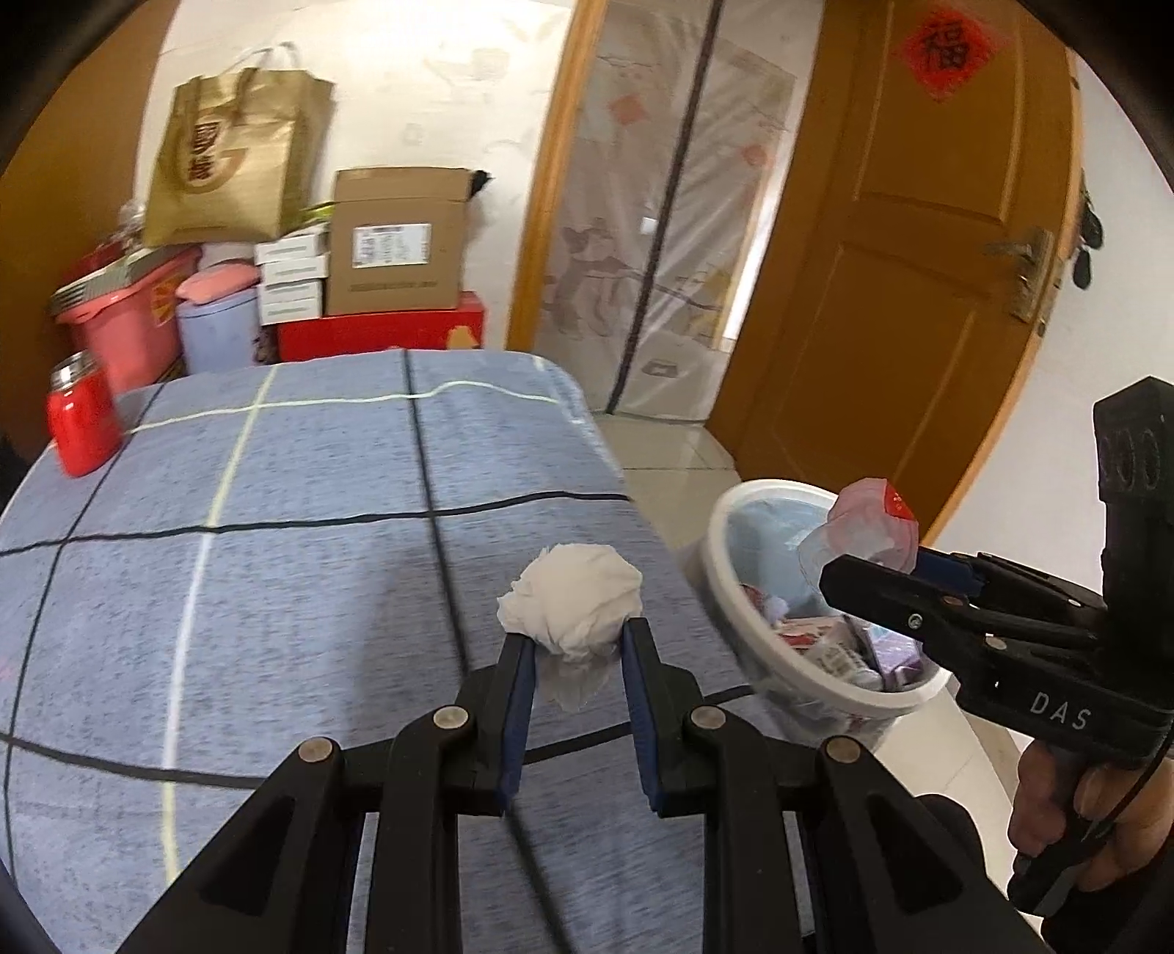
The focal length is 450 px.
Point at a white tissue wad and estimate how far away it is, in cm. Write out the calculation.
Location: (572, 601)
Edge pixels: (522, 572), (616, 656)
Size in pixels = √((616 − 522)² + (656 − 572)²) = 126 px
Real size ≈ 3.4 cm
Distance from the camera = focal length × real size ÷ size in pixels = 450 × 3.4 ÷ 126 = 12.1 cm
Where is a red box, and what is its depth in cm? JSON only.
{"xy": [376, 329], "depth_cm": 69.5}
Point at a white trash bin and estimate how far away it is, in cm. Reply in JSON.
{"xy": [760, 521], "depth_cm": 39.4}
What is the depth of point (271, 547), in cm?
22.4
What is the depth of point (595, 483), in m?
0.334
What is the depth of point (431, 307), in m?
0.721
